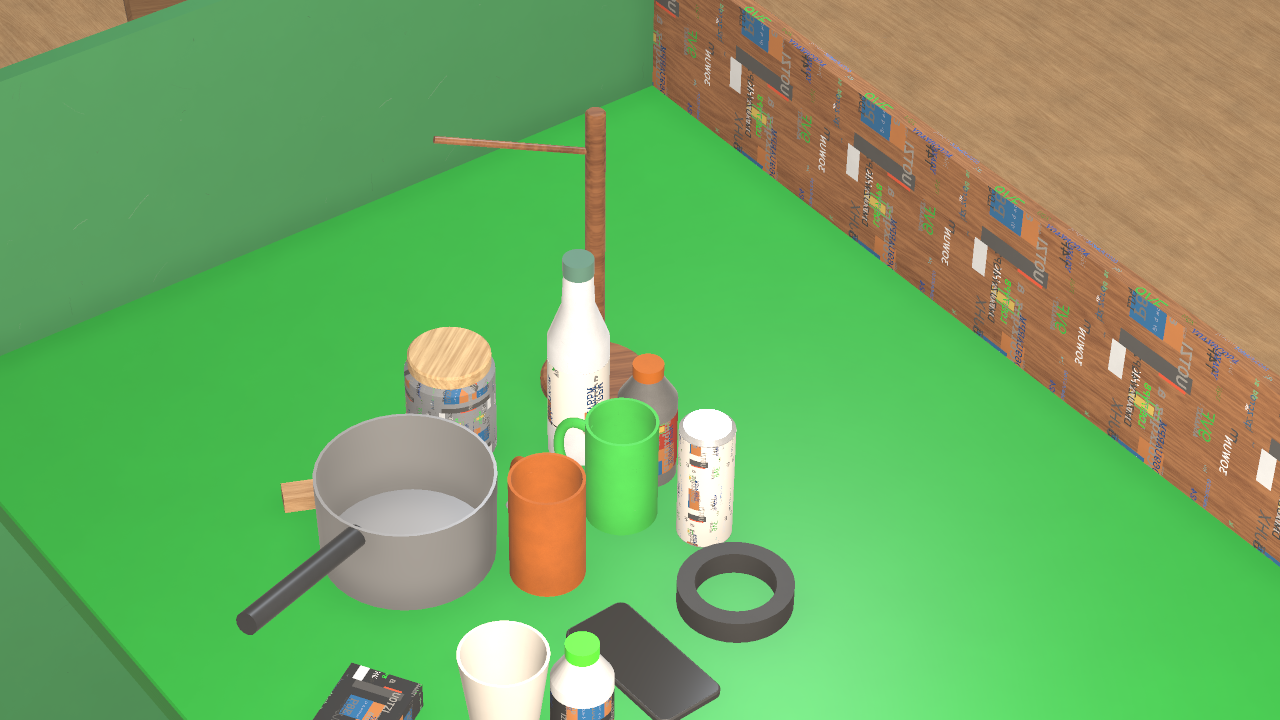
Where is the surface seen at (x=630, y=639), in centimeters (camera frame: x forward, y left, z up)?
(274.0, 0.9, -25.4)

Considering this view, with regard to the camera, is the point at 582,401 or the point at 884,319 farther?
the point at 884,319

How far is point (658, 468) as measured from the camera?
2897 millimetres

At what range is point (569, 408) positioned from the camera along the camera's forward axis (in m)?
2.89

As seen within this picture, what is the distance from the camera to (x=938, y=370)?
3052 mm

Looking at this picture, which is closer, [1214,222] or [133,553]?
[133,553]

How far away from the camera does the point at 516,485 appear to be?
2.77 metres

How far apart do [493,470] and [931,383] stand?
50.0 cm

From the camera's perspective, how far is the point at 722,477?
2790mm

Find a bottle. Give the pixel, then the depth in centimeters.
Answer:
(576, 353), 284.5 centimeters

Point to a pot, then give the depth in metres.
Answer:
(397,517), 2.868 metres

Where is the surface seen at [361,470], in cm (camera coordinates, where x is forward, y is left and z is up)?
(286.4, 26.4, -10.5)

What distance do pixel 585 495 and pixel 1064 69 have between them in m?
2.28

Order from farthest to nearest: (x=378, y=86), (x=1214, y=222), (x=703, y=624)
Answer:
1. (x=1214, y=222)
2. (x=378, y=86)
3. (x=703, y=624)

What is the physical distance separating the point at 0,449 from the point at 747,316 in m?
0.77

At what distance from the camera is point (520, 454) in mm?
2946

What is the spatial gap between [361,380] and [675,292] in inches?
13.74

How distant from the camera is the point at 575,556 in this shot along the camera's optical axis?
2776 mm

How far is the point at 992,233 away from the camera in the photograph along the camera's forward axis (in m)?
3.01
